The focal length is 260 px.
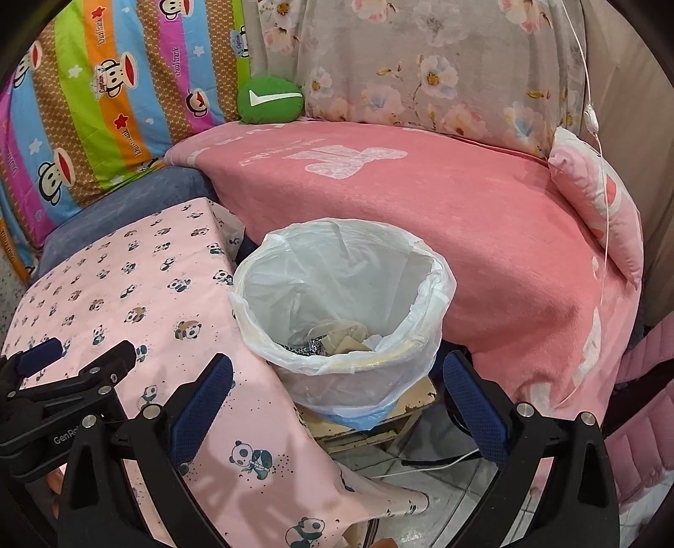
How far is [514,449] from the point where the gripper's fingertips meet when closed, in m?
0.094

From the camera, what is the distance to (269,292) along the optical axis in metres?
0.356

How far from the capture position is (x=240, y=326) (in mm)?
242

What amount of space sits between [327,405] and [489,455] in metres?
0.218

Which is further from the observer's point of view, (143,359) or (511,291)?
(511,291)

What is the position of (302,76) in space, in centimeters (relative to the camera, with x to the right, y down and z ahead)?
(-18.3, -105.1, 100.6)

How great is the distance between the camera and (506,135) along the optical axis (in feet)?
2.134

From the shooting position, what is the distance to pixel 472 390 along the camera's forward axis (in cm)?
8.1

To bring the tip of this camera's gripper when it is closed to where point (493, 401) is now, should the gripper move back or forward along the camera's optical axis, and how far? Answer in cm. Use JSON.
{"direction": "back", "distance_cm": 5.9}

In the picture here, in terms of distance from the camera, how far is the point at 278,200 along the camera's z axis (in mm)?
525

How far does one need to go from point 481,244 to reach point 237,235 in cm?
61.5

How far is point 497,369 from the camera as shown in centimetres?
33.9

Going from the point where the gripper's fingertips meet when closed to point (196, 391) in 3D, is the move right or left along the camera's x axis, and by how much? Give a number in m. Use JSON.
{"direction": "left", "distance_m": 0.052}

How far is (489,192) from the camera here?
0.424 metres

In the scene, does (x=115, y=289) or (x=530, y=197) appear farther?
(x=530, y=197)

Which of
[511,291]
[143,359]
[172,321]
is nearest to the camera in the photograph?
[143,359]

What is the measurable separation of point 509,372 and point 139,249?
661mm

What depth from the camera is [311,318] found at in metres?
0.466

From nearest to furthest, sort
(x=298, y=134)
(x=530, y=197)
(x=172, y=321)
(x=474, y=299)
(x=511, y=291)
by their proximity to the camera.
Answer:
(x=172, y=321) → (x=511, y=291) → (x=474, y=299) → (x=530, y=197) → (x=298, y=134)

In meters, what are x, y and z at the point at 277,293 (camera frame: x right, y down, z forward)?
(-0.089, 0.013, 0.373)

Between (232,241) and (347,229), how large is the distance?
43.0cm

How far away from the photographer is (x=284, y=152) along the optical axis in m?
0.614

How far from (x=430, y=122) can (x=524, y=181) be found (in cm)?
52.1

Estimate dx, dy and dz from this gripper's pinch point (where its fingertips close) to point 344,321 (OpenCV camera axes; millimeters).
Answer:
(10, 33, 349)

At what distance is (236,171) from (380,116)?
70.5 centimetres

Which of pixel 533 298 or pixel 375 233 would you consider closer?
pixel 533 298

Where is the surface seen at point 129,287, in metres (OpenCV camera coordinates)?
(-0.321, 0.006, 0.308)
